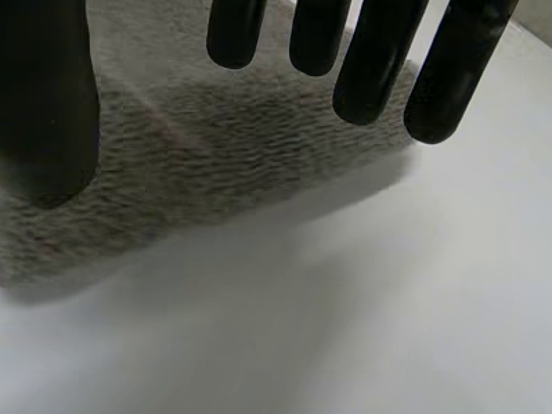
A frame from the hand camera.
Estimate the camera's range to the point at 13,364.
20.9cm
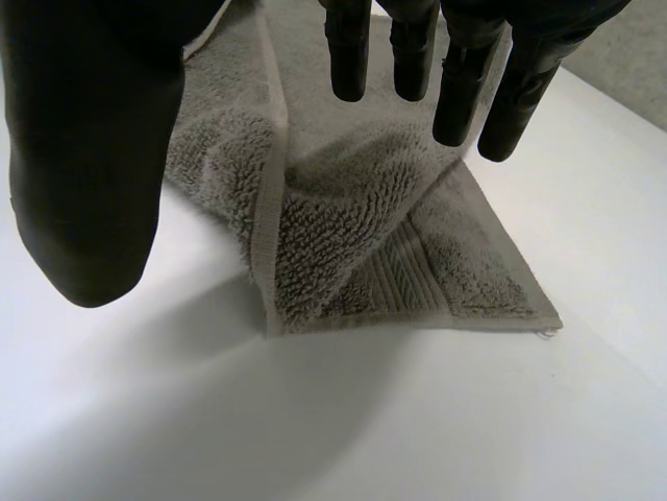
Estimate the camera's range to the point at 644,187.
43.9cm
